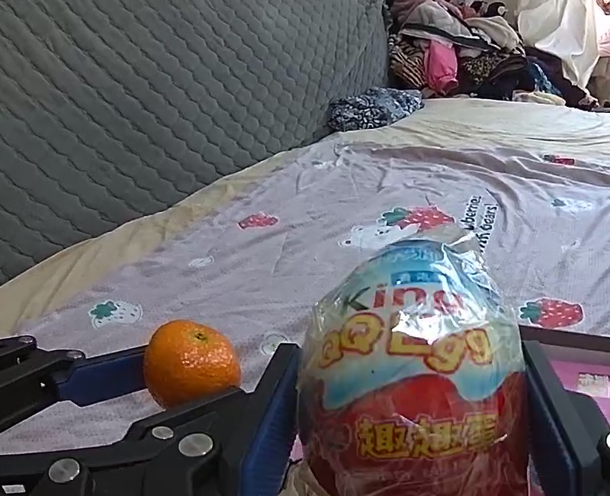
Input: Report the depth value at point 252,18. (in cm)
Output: ~117.8cm.
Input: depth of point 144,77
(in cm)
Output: ~91.1cm.
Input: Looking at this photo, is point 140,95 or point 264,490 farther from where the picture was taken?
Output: Point 140,95.
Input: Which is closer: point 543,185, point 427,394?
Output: Point 427,394.
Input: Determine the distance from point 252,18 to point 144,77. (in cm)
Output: ~42.3cm.
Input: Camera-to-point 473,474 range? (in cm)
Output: ~7.9cm.
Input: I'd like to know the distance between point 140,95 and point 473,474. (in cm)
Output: ~98.2cm.
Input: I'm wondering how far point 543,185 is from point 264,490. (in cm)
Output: ~83.7cm.
